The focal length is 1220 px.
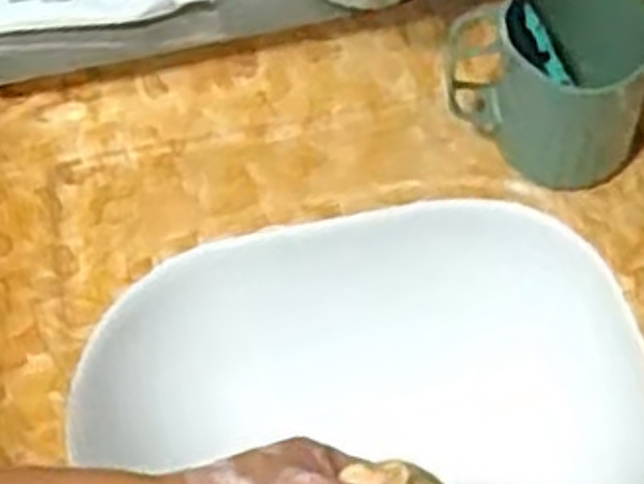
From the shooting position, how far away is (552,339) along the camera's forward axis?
0.753 m

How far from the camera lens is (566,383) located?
750 millimetres

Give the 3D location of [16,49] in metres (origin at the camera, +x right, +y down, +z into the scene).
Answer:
(-0.201, -0.127, 0.793)

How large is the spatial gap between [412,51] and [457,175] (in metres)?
0.090

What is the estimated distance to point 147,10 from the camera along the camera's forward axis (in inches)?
30.96

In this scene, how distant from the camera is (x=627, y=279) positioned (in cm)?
71.9

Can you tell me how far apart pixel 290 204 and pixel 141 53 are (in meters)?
0.144

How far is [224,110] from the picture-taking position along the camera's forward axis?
82.4 centimetres

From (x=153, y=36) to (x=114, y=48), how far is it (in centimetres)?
2.7

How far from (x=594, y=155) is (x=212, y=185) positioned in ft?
0.866

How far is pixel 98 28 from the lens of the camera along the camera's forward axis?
0.790m

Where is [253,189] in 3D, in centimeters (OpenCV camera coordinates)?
(-4.8, -3.7, 84.5)

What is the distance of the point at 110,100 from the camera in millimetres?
818

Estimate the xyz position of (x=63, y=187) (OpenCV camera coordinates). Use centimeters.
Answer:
(-17.9, -3.8, 83.9)

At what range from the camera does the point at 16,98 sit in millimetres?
809

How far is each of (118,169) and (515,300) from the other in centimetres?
28.3

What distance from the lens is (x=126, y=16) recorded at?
0.788 meters

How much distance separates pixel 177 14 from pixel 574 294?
1.009ft
